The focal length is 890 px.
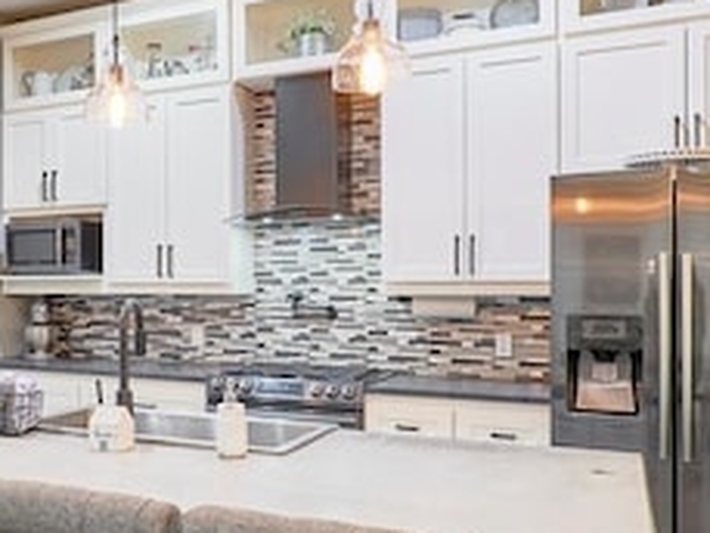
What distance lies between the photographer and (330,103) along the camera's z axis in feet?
14.4

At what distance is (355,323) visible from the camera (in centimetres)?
465

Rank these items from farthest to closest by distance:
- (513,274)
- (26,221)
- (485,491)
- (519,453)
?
(26,221) → (513,274) → (519,453) → (485,491)

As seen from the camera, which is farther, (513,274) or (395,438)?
(513,274)

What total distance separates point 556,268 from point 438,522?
2043 millimetres

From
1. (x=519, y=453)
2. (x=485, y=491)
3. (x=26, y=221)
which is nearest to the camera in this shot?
(x=485, y=491)

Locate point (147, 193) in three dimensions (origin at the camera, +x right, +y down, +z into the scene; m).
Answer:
(-1.10, -0.39, 4.63)

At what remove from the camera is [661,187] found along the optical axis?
3.51 m

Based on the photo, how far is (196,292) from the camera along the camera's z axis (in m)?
4.66

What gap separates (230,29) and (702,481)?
2.82 m

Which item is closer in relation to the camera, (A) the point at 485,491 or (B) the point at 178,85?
(A) the point at 485,491

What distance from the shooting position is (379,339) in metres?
4.61

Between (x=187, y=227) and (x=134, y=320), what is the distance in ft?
6.90

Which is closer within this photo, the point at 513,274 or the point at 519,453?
the point at 519,453

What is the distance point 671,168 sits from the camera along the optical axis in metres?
3.52

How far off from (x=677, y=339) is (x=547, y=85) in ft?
3.98

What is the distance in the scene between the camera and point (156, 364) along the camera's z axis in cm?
460

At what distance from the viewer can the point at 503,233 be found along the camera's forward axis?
13.5 ft

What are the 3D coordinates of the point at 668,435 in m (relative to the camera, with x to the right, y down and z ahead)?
(1.02, 0.59, 3.47)

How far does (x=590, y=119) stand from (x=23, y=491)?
3.07m

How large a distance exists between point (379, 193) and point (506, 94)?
2.43ft

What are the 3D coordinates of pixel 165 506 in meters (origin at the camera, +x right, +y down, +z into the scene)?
(-0.33, 0.41, 1.50)

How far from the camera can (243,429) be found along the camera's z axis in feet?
7.14
